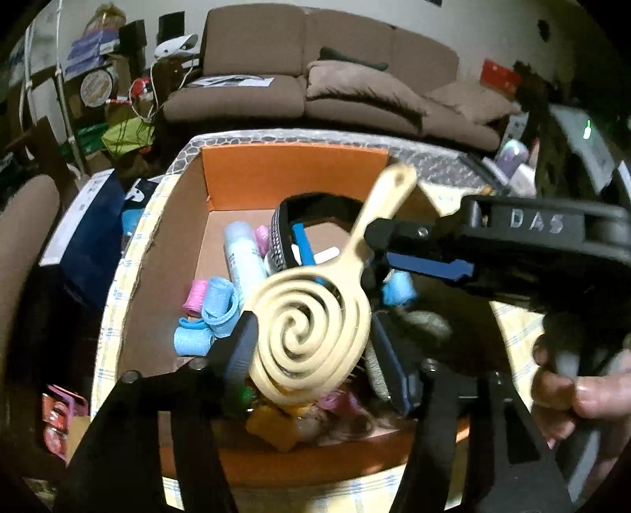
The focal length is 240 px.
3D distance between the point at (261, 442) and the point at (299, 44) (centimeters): 164.3
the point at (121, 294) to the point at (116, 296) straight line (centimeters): 0.7
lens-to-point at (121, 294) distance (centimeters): 20.5
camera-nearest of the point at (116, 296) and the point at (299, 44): point at (116, 296)
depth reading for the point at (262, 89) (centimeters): 80.9
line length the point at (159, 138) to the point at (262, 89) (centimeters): 53.4
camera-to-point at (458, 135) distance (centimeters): 102.9
